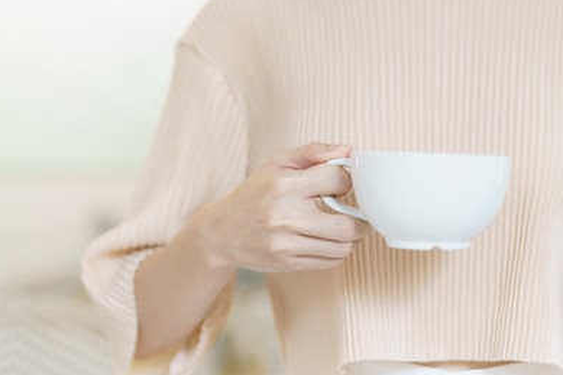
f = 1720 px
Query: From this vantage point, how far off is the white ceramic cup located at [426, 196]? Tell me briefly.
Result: The white ceramic cup located at [426, 196] lies at roughly 43.2 inches from the camera.
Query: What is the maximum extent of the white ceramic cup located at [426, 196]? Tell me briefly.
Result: The physical length of the white ceramic cup located at [426, 196] comes to roughly 4.6 inches.
